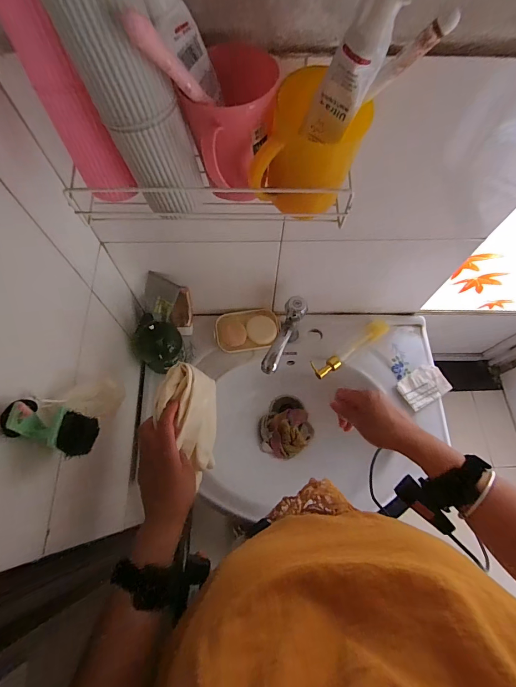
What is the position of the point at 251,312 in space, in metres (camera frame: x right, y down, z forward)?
(-0.015, -0.064, 0.710)

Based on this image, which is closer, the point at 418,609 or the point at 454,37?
the point at 418,609

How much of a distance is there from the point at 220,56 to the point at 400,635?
1.501ft

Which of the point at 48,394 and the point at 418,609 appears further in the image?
the point at 48,394

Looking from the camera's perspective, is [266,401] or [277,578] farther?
[266,401]

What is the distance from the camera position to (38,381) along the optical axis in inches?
13.91

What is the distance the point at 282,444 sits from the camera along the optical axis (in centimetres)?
73.3

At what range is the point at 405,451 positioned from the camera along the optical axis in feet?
1.359

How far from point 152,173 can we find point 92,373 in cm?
30.2

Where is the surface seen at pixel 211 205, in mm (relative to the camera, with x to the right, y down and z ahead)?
(-48, -141, 345)

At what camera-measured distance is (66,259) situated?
422mm

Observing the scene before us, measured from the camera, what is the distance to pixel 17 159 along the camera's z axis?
335 millimetres

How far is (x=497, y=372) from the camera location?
4.687 feet

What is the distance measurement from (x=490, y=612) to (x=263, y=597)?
0.486 ft

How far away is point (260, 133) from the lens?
0.282m

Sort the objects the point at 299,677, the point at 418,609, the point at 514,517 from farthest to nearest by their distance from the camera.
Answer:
the point at 514,517
the point at 418,609
the point at 299,677

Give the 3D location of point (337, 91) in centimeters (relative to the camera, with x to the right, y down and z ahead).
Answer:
(5.9, -18.8, 25.2)

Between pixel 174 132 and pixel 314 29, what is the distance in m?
0.151

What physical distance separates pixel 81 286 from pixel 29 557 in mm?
318

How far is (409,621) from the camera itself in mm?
221

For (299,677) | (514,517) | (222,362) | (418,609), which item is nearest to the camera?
(299,677)

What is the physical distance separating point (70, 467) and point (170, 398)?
0.144 meters

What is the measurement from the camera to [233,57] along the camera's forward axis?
11.54 inches
